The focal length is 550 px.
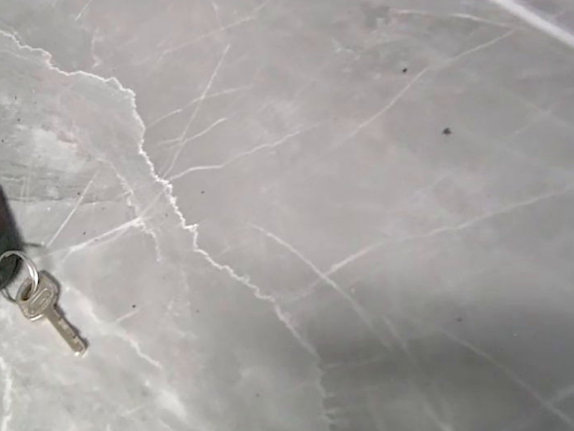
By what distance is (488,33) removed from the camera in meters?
0.18

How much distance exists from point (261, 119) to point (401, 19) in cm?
5.2

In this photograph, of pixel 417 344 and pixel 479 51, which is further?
pixel 479 51

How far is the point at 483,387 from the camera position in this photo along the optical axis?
0.14 metres

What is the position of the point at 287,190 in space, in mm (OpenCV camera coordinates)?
(-1, -7, 174)

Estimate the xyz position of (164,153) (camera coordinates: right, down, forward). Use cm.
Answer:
(-4.4, -2.1, 19.0)

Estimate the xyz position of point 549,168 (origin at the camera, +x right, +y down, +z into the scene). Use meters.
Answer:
(0.066, -0.011, 0.160)

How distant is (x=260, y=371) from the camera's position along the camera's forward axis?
0.15 meters

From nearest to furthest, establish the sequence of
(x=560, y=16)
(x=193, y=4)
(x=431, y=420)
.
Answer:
(x=431, y=420) → (x=560, y=16) → (x=193, y=4)

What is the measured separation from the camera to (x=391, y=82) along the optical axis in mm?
180

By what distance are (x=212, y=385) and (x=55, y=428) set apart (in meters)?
0.05

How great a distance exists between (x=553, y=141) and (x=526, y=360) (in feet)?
0.18

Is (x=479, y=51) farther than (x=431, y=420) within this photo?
Yes

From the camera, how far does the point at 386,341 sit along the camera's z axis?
152 millimetres

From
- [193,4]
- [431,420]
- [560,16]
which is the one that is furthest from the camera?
[193,4]

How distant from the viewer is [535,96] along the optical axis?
168 millimetres

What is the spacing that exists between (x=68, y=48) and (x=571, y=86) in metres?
0.18

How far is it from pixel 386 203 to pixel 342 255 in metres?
0.02

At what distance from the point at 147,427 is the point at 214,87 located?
0.360 ft

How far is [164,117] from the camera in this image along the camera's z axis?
0.20 m

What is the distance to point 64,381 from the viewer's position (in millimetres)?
166

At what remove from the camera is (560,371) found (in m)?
0.14

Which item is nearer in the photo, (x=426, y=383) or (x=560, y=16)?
(x=426, y=383)
